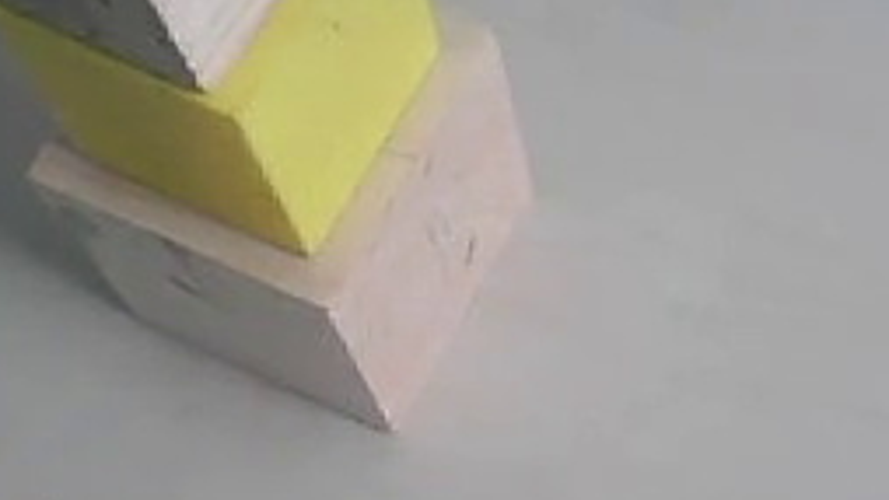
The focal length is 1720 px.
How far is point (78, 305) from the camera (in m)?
0.468
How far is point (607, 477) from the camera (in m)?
0.430
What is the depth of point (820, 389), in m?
0.433
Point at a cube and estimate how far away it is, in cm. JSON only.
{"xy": [351, 323], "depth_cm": 38.7}
